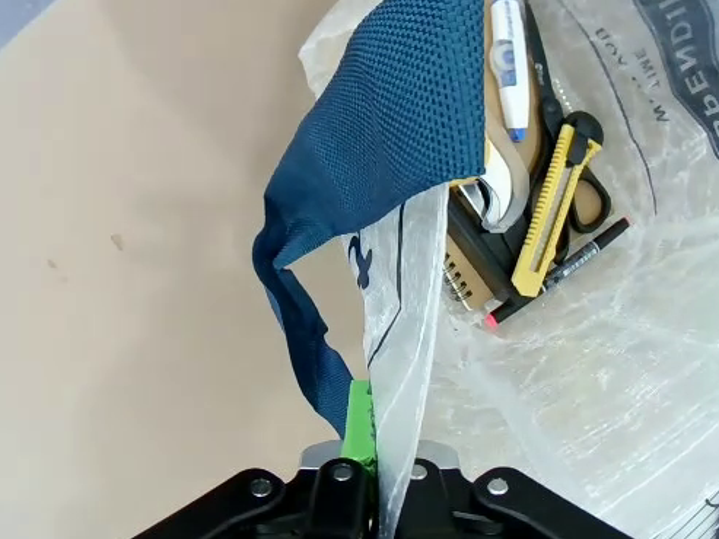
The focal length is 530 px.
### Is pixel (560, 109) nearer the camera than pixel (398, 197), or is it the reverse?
pixel (398, 197)

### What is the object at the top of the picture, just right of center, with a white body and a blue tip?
A white marker pen

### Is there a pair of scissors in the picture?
Yes, a pair of scissors with black handles is partly visible among the items.

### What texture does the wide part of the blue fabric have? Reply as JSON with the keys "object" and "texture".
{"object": "blue fabric", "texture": "mesh"}

